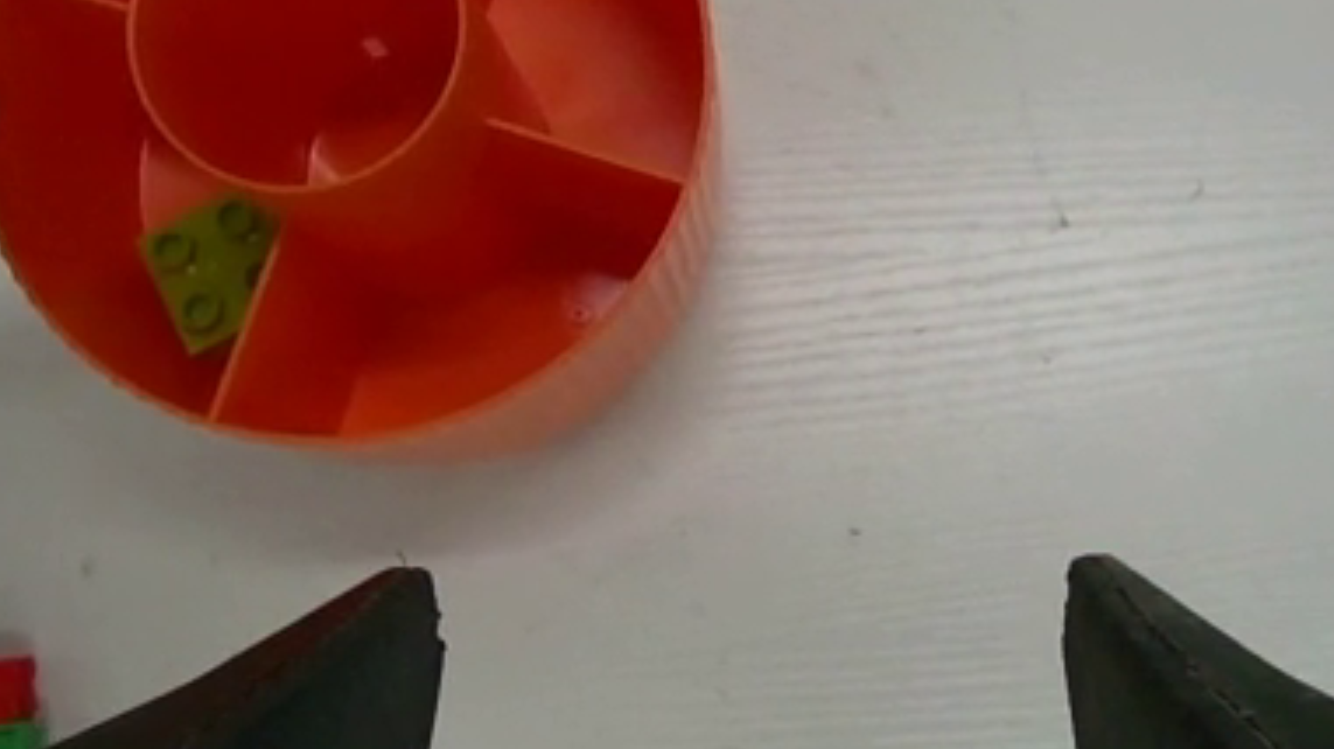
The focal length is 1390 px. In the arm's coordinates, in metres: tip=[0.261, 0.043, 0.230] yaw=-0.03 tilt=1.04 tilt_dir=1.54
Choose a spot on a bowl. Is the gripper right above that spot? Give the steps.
Bowl: pixel (659, 250)
Going straight down, the gripper lands at: (780, 624)
Gap right in the image ≈ -0.022 m
Gap up in the image ≈ 0.069 m
Image right, in the arm's axes = (cos(yaw), sin(yaw)) = (cos(-0.03), sin(-0.03)) = (1.000, -0.030)
Image up, in the arm's axes = (-sin(yaw), cos(yaw)) = (0.030, 1.000)
Move = gap right · image right + gap up · image up = -0.022 · (1.000, -0.030) + 0.069 · (0.030, 1.000) = (-0.020, 0.070) m
Target = tip + move = (0.261, 0.043) + (-0.020, 0.070) = (0.241, 0.113) m
Length of the move = √((-0.020)² + 0.070²) = 0.073 m
Lined up (within 0.02 m)? 0.073 ≥ 0.02, so no
